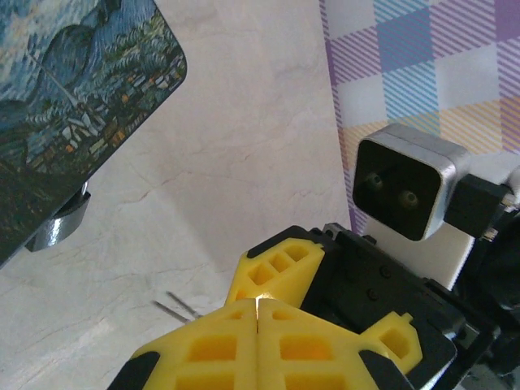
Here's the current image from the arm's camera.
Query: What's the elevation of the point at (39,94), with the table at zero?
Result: ~7.5 cm.
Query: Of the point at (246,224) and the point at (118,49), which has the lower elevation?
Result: The point at (246,224).
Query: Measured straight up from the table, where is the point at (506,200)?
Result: ~21.5 cm.
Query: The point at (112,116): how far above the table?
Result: ~7.5 cm.
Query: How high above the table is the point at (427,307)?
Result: ~18.5 cm.
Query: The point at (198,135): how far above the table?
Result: ~0.0 cm.
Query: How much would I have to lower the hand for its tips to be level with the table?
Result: ~15.0 cm.
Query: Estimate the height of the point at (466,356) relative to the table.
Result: ~19.7 cm.
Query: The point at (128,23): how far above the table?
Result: ~7.5 cm.
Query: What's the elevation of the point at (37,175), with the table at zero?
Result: ~7.5 cm.
